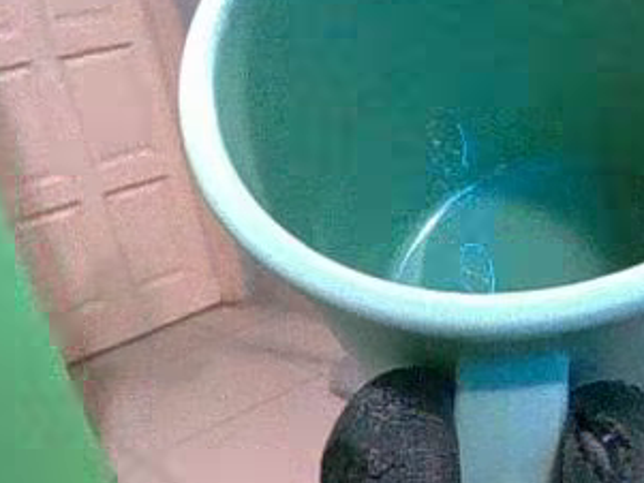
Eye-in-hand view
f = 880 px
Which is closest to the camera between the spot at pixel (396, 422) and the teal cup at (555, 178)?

spot at pixel (396, 422)

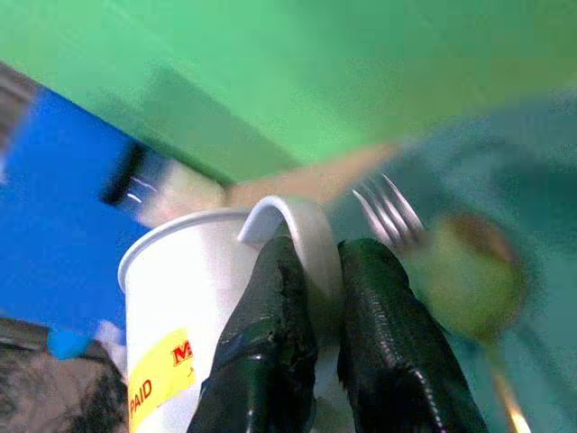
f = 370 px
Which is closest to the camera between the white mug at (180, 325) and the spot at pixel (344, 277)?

spot at pixel (344, 277)

